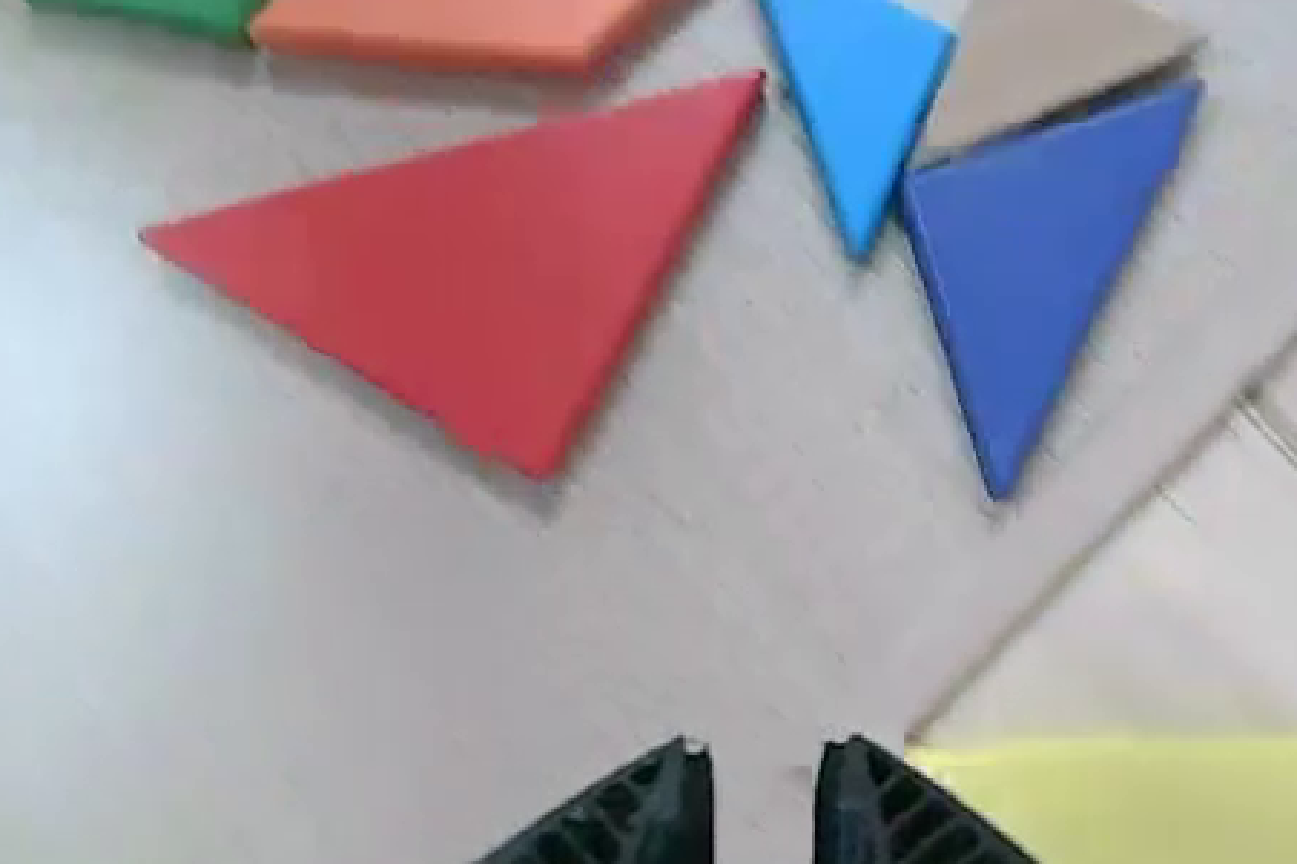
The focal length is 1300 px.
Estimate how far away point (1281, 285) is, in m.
0.200
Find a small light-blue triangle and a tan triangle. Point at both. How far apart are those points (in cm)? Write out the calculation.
Small light-blue triangle: pixel (850, 70), depth ~ 19.5 cm
Tan triangle: pixel (1057, 41), depth ~ 19.6 cm
Offset across the image ~ 3.1 cm
Depth offset = 19.6 - 19.5 = 0.1 cm
Total distance = sqrt(offset across the image**2 + depth offset**2) = sqrt(3.1**2 + 0.1**2) = 3.1 cm
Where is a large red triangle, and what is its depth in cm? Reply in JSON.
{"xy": [483, 256], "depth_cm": 19.8}
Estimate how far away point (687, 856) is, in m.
0.124
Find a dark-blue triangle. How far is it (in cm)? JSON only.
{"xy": [1043, 256], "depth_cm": 19.7}
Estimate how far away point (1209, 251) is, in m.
0.201
